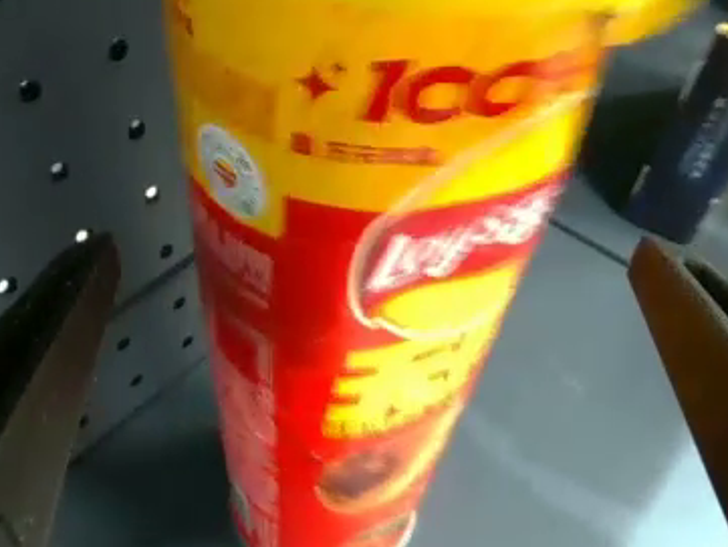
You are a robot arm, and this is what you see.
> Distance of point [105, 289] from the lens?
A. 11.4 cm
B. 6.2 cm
A
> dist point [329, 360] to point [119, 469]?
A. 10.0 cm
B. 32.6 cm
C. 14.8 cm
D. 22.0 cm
C
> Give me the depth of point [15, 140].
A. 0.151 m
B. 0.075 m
A
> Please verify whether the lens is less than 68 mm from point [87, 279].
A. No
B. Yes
A
